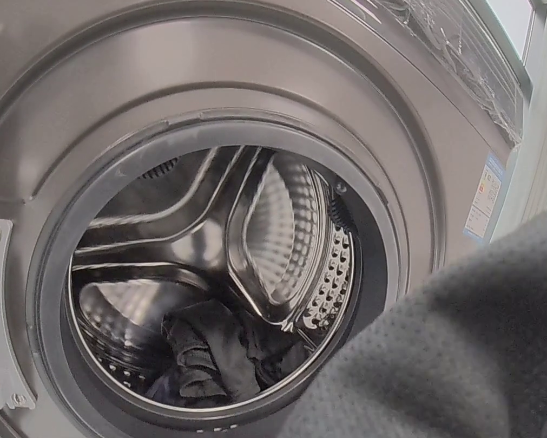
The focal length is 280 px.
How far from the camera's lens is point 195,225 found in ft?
1.511

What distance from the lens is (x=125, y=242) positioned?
1.442 ft

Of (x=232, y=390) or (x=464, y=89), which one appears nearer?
(x=464, y=89)

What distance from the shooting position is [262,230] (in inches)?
20.28

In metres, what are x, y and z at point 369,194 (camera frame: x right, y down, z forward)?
(0.078, -0.023, 0.229)

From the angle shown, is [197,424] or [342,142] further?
[197,424]

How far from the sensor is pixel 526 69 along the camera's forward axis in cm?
147.6

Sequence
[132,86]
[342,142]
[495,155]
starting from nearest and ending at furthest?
[132,86] < [342,142] < [495,155]

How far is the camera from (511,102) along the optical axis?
0.911 feet

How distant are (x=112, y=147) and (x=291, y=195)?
392 millimetres

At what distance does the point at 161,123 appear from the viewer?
0.548ft

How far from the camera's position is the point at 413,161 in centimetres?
24.6

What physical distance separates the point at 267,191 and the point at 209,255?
148 millimetres

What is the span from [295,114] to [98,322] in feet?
1.429

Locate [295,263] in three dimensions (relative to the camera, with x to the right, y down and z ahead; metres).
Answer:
(0.041, 0.088, 0.555)

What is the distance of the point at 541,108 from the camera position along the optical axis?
54.15 inches

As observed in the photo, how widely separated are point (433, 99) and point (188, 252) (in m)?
0.406

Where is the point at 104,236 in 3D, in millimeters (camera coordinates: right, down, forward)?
(-264, 16, 428)

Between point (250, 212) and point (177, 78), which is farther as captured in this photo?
point (250, 212)

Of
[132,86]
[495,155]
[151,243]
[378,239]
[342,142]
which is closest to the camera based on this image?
[132,86]

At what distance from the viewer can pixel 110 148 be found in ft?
0.527

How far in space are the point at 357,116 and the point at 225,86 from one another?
0.336 feet

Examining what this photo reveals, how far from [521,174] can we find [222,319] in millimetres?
2025
